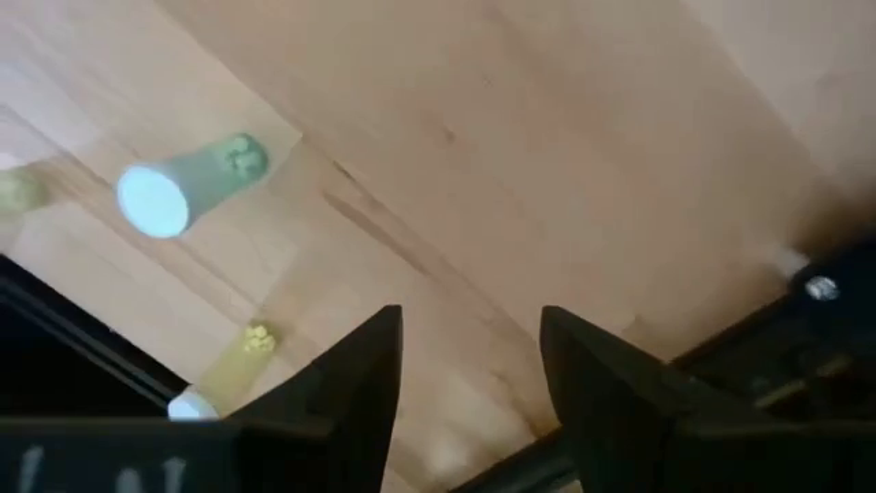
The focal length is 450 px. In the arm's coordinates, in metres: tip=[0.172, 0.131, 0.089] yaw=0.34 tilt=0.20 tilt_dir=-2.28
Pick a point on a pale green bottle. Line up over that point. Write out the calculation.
Pale green bottle: pixel (193, 188)
Spot straight below the gripper: (500, 188)
Offset right in the picture ~ -0.107 m
Offset up in the picture ~ 0.013 m
Picture right, in the arm's axes = (cos(yaw), sin(yaw)) = (cos(0.34), sin(0.34)) = (0.943, 0.333)
Picture up, in the arm's axes = (-sin(yaw), cos(yaw)) = (-0.333, 0.943)
Move = offset right * picture right + offset up * picture up = -0.107 * (0.943, 0.333) + 0.013 * (-0.333, 0.943) = (-0.105, -0.023) m
New position = tip + move = (0.172, 0.131) + (-0.105, -0.023) = (0.067, 0.108) m
Length of the move = sqrt((-0.105)**2 + (-0.023)**2) = 0.107 m
Lined up before the move (within 0.02 m)? 0.107 >= 0.02, so no
